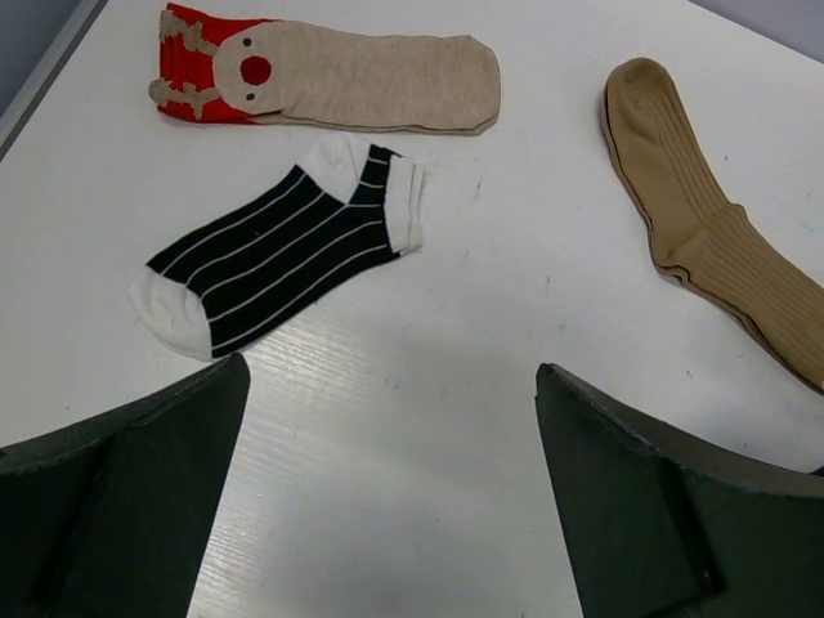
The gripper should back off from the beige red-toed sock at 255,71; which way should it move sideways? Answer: Right
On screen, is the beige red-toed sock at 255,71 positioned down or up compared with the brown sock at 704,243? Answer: Up
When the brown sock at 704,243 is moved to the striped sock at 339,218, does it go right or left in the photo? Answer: Left
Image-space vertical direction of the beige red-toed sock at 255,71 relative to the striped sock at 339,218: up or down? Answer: Up
